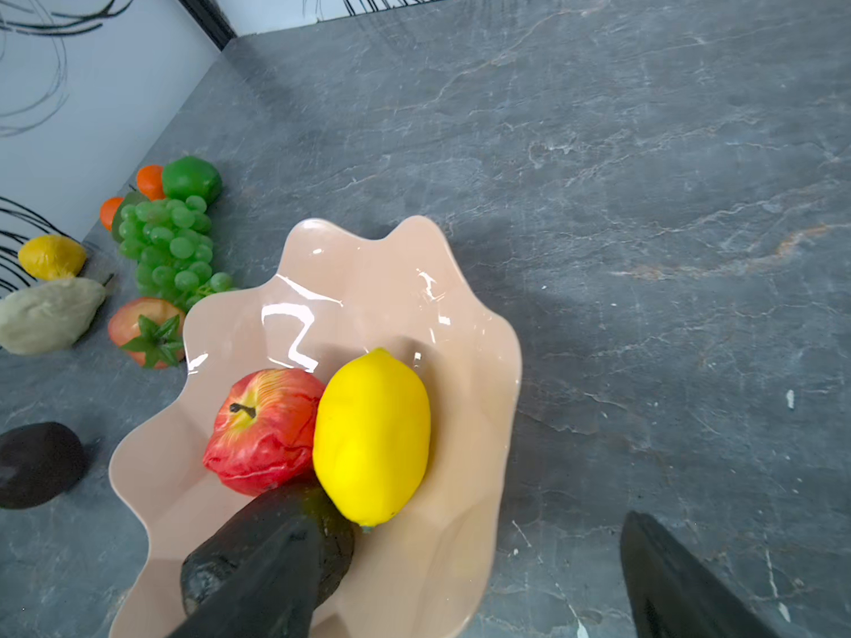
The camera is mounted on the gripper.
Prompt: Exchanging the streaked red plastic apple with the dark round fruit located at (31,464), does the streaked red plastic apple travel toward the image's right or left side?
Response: left

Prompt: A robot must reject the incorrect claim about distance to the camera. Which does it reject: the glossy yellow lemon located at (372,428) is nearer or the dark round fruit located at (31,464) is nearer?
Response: the dark round fruit is nearer

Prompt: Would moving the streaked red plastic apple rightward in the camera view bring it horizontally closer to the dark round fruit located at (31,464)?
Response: no

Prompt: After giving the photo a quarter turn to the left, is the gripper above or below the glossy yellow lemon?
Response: above

